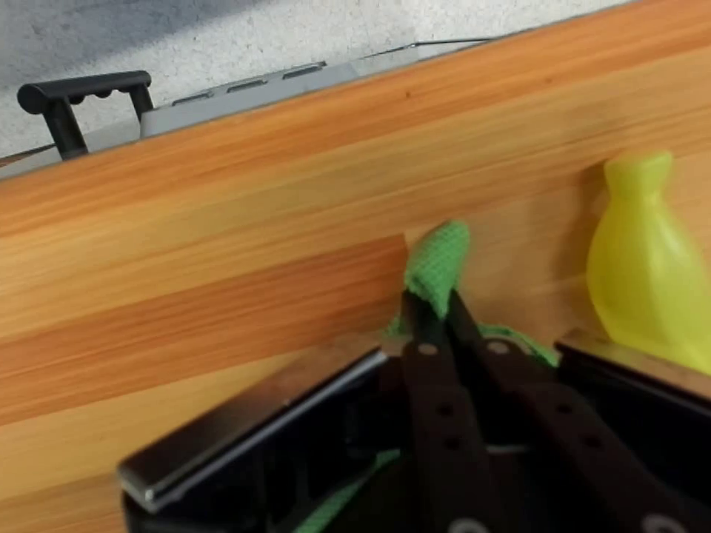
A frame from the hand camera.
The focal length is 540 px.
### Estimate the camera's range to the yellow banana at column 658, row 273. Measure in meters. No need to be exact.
About 0.14 m.

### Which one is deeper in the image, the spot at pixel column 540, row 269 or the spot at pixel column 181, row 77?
the spot at pixel column 181, row 77

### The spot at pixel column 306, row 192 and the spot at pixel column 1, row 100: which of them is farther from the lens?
That would be the spot at pixel column 1, row 100.

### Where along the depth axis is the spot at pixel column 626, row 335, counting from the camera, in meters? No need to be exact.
About 0.15 m.

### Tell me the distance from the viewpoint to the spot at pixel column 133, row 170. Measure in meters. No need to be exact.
Close to 0.15 m.

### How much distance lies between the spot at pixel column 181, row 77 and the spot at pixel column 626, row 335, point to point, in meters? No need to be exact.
Close to 0.64 m.

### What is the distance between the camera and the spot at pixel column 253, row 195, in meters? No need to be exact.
0.16 m or so.

